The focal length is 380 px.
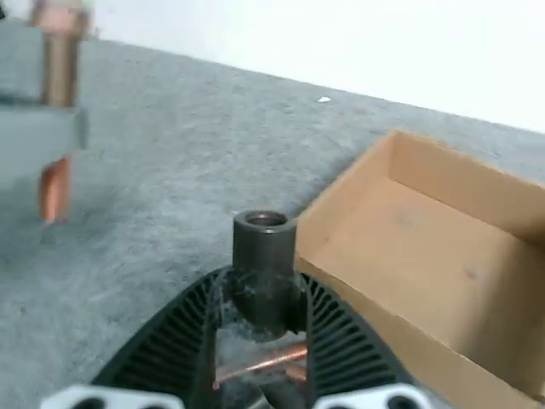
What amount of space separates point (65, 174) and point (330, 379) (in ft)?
0.367

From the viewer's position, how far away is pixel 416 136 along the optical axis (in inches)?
12.34

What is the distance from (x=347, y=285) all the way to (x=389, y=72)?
30.1cm

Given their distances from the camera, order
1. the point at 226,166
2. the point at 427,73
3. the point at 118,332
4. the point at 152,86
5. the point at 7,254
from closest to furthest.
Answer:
the point at 118,332 → the point at 7,254 → the point at 226,166 → the point at 427,73 → the point at 152,86

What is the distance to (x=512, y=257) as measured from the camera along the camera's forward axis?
28.4 centimetres

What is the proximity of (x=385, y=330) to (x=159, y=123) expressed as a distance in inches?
12.35

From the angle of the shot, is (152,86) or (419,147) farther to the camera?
(152,86)

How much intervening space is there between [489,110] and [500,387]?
0.326 metres

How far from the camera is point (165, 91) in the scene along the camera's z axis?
0.460 m

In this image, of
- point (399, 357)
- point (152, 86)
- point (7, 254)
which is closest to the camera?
point (399, 357)

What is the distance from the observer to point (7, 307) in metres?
0.255

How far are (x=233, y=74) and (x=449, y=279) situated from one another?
1.176 ft

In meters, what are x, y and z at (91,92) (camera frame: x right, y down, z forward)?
(-0.227, -0.134, 0.459)

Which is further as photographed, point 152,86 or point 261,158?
point 152,86

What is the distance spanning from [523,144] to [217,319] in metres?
0.395

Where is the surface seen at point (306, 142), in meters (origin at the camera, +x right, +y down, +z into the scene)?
(0.024, -0.063, 0.388)

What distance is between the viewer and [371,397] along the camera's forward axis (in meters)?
0.074

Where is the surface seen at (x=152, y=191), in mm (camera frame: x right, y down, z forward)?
(-114, -12, 336)

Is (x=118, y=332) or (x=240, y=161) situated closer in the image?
(x=118, y=332)

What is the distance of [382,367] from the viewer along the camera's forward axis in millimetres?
84

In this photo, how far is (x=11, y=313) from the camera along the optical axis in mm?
251

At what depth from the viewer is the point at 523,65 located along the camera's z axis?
0.374m

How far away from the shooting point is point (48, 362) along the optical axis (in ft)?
0.749
